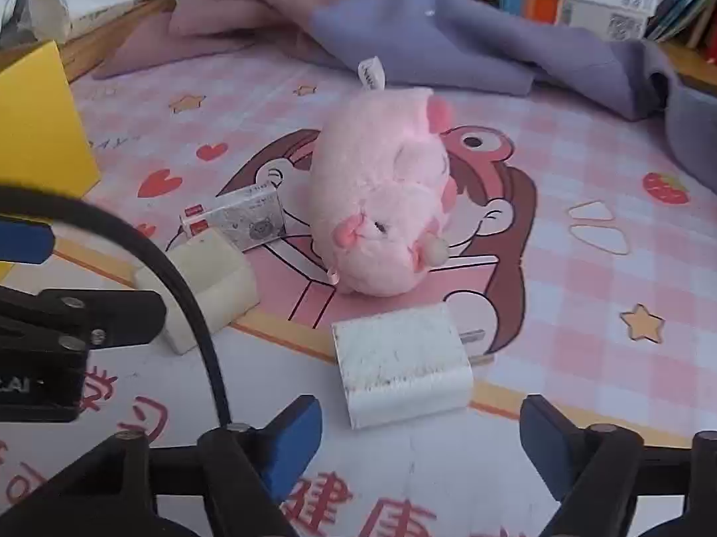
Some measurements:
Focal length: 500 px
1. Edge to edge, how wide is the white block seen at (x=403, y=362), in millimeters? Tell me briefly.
50 millimetres wide.
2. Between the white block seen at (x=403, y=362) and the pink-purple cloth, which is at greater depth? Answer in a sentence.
The farther one is the pink-purple cloth.
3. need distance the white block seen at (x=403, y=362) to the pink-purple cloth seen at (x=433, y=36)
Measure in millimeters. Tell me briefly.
Somewhere around 303 millimetres.
